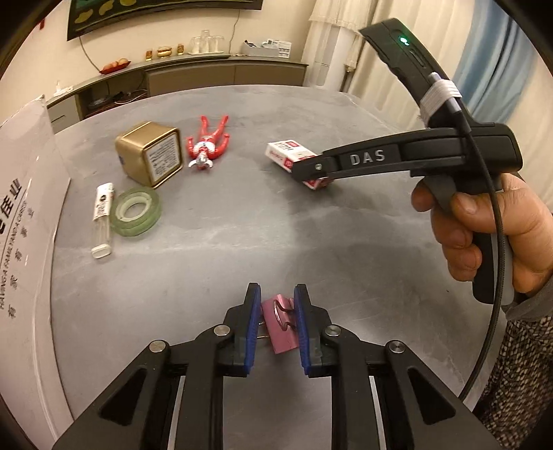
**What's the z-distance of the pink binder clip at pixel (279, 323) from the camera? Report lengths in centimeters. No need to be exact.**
11 centimeters

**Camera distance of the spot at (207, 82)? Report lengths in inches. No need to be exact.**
42 inches

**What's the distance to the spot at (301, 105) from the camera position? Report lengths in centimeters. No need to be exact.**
37 centimeters

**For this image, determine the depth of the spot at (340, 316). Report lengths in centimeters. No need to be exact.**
13 centimeters

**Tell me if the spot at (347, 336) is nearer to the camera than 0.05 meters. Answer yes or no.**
no

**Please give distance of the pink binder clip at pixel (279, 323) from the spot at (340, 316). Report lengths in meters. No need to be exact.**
0.05 meters

